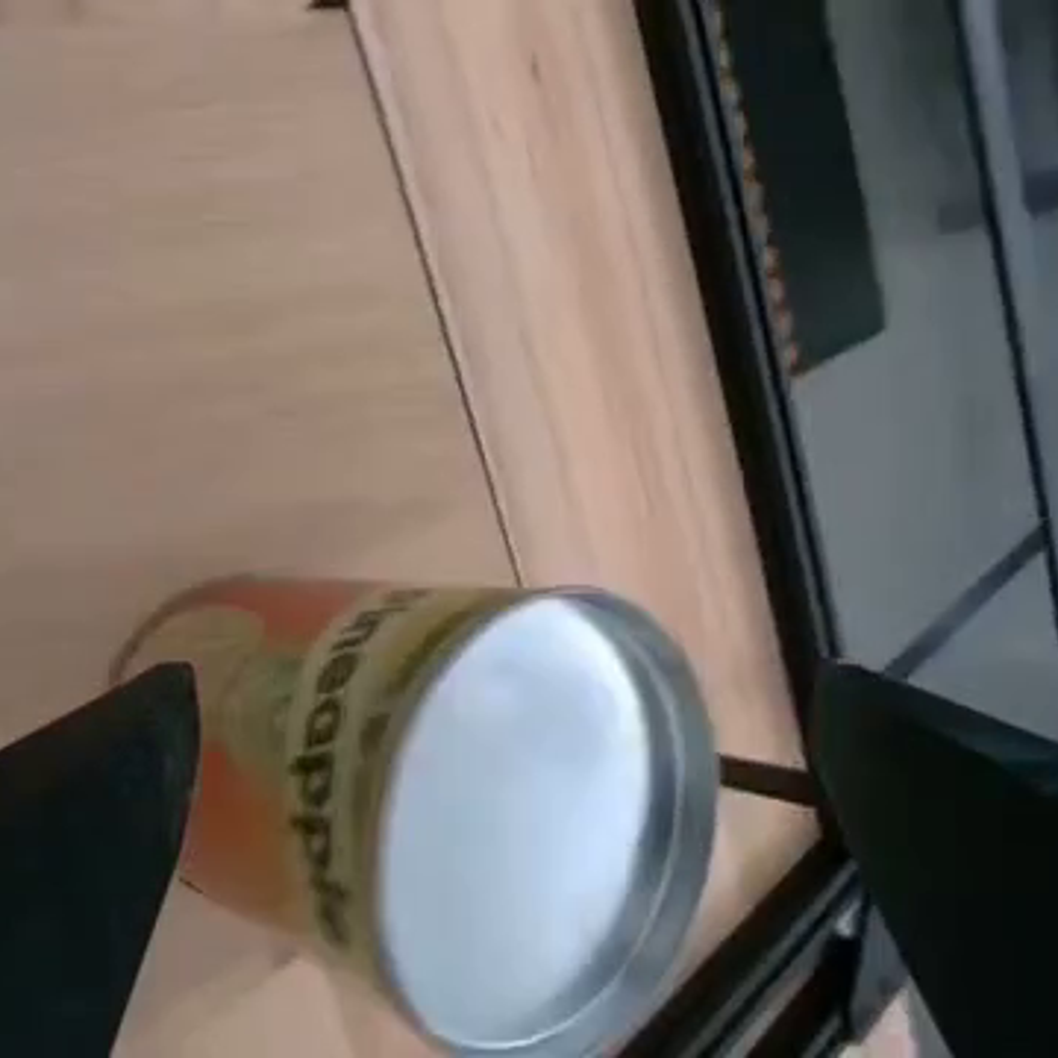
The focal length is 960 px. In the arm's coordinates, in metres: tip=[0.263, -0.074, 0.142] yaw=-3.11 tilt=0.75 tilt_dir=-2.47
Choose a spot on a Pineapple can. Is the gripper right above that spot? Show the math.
Pineapple can: pixel (439, 783)
Spot straight below the gripper: (435, 687)
Error right in the image ≈ 0.001 m
Error up in the image ≈ -0.013 m
Image right, in the arm's axes = (cos(yaw), sin(yaw)) = (cos(-3.11), sin(-3.11)) = (-1.000, -0.032)
Image up, in the arm's axes = (-sin(yaw), cos(yaw)) = (0.032, -1.000)
Move = error right × image right + error up × image up = 0.001 × (-1.000, -0.032) + (-0.013) × (0.032, -1.000) = (-0.001, 0.013) m
Goal = tip + move = (0.263, -0.074) + (-0.001, 0.013) = (0.262, -0.061) m
Length of the move = √((-0.001)² + 0.013²) = 0.013 m
Lined up (within 0.02 m)? 0.013 < 0.02, so yes
